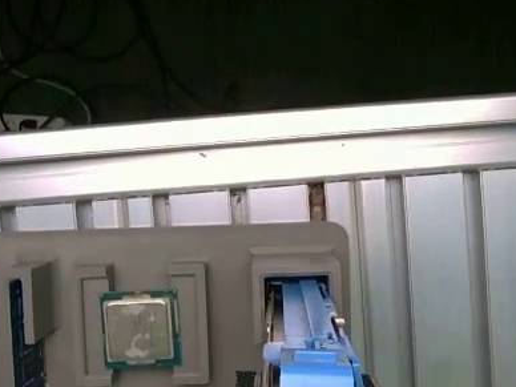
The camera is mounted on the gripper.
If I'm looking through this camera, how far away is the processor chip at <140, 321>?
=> It's roughly 25.1cm from the lens.
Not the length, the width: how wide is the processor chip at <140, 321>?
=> 3.5cm
